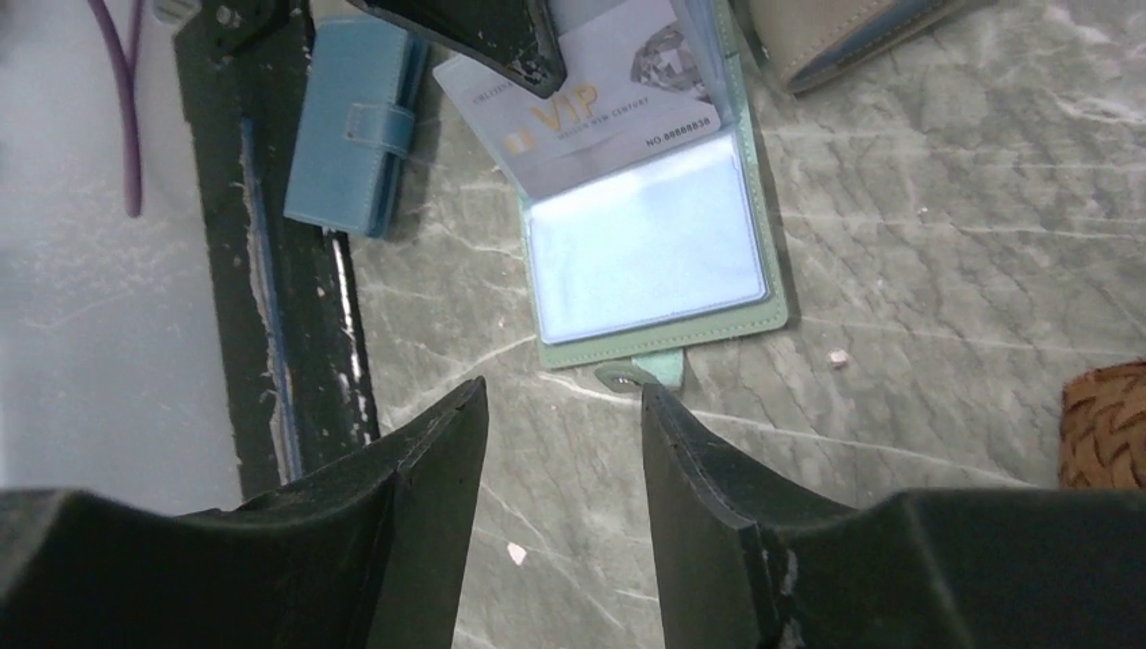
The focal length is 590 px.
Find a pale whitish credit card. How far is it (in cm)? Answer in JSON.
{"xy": [630, 108], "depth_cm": 21.3}
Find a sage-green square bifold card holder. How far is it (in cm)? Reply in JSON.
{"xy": [626, 158], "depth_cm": 22.7}
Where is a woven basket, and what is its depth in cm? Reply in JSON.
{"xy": [1104, 395], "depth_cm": 14.6}
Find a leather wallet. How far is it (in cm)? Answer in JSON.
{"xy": [356, 125], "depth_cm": 28.0}
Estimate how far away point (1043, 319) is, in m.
0.17
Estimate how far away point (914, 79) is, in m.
0.19
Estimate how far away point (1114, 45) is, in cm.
16.4
